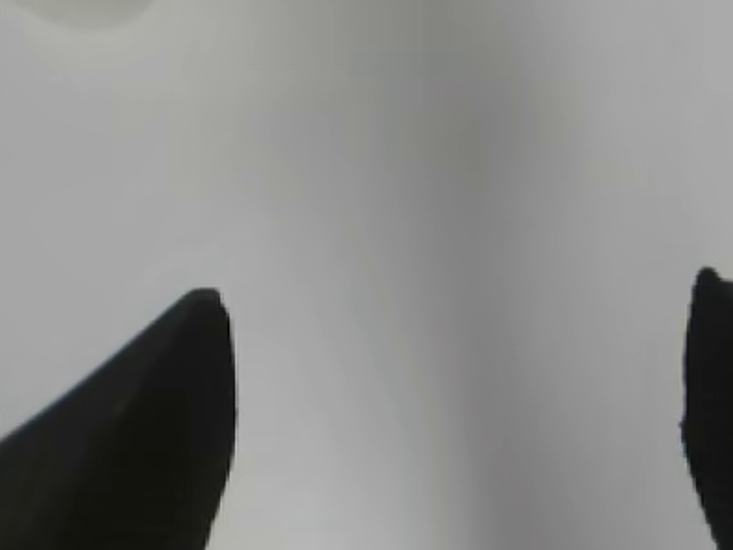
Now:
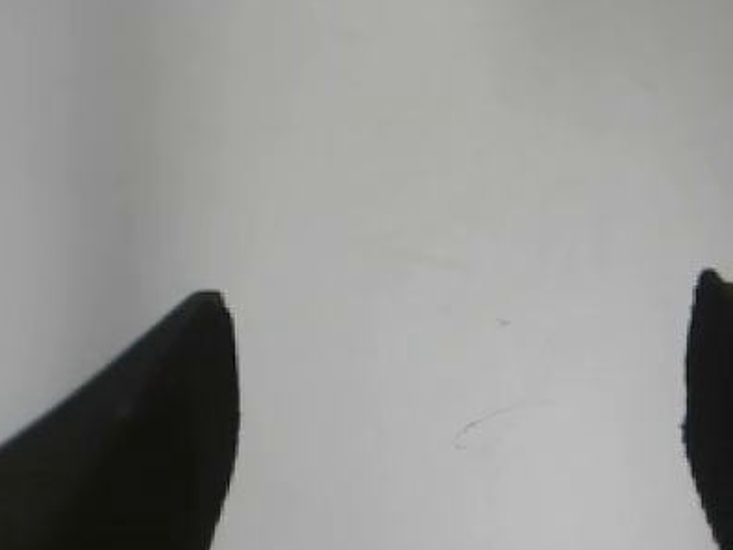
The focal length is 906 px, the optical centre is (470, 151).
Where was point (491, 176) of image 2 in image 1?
hidden
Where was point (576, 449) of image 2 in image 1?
out of view
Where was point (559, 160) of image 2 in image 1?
hidden
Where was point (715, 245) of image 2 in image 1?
[340, 516]
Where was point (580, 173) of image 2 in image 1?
hidden
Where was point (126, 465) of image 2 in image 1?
on the gripper
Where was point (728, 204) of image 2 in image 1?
[351, 467]
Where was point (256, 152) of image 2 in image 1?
out of view
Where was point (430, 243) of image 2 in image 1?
out of view
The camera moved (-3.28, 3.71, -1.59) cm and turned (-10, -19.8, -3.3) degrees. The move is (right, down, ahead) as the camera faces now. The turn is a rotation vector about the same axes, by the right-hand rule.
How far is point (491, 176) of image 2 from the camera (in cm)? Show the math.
Same point in image 1: hidden, so can't triangulate
Depth ≈ 39.2 cm
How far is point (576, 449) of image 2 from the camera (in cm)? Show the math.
Same point in image 1: out of view, so can't triangulate
Depth ≈ 38.6 cm
